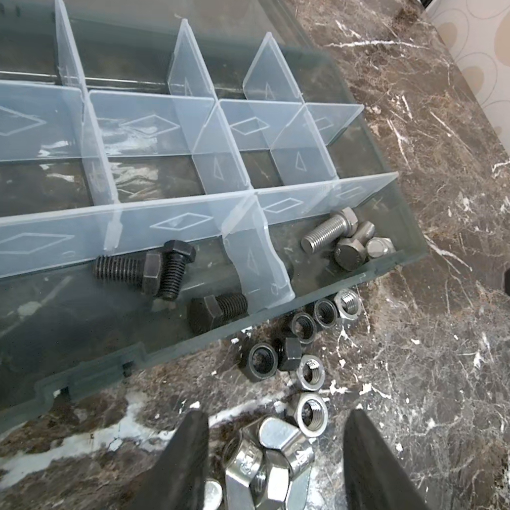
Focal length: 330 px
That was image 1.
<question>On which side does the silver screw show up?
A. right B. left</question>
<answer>A</answer>
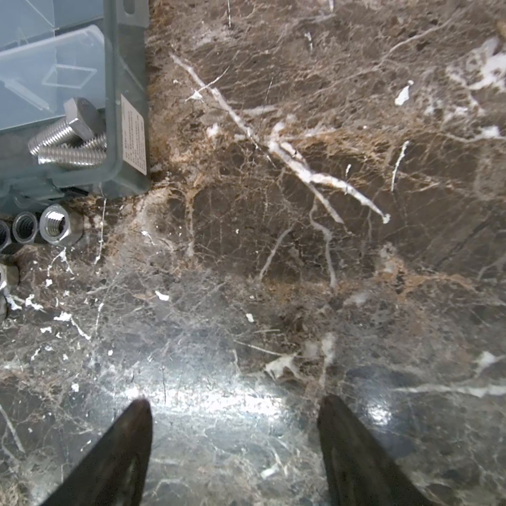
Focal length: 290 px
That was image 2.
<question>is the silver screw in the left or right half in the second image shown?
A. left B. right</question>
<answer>A</answer>
